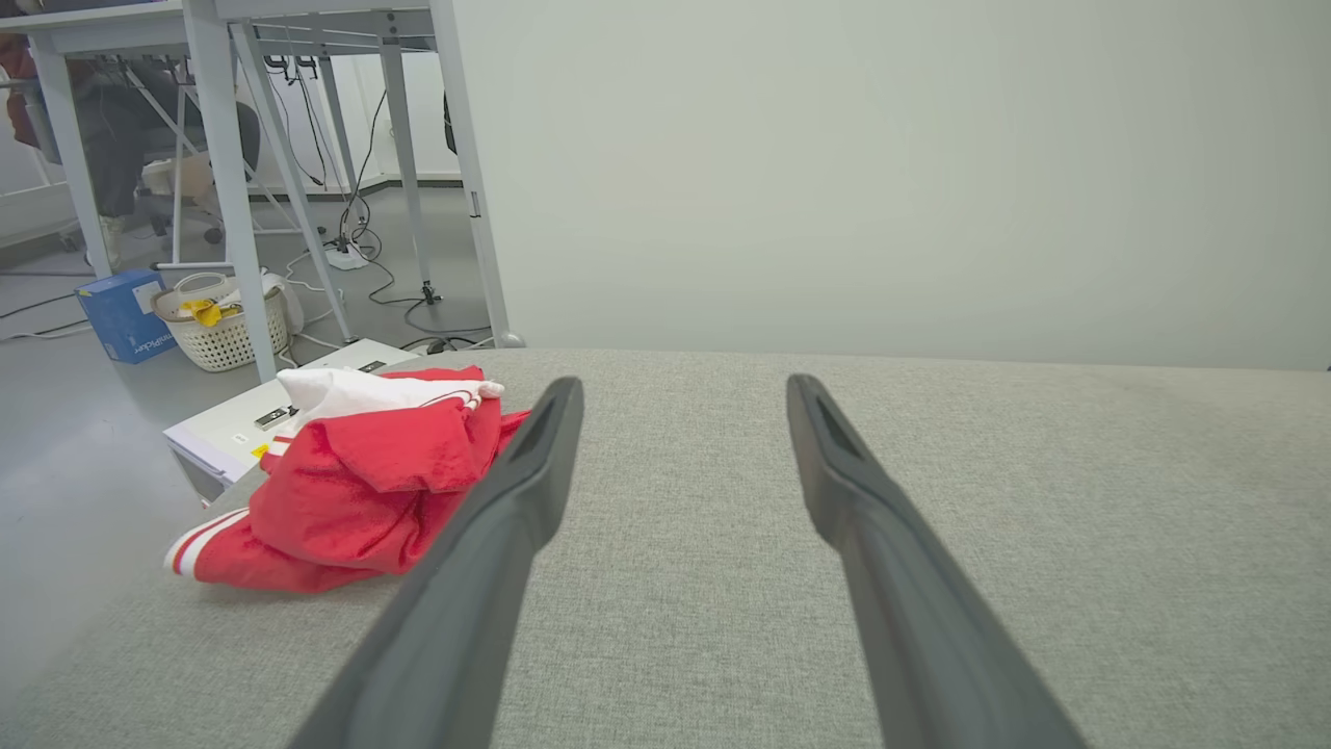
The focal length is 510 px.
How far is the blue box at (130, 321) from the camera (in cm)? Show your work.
Real span: about 19.6 cm
Opposite edges: (115, 275), (143, 359)
Span in the image = sqrt((143 - 115)^2 + (359 - 275)^2) = 89 px
Distance = focal length * real span / span in the image = 510 * 19.6 / 89 = 112.3 cm
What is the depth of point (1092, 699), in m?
0.191
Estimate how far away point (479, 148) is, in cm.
61.0
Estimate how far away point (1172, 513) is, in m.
0.269
